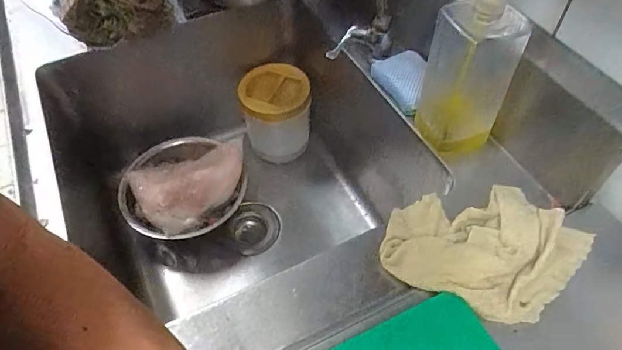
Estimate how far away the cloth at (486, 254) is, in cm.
50.5
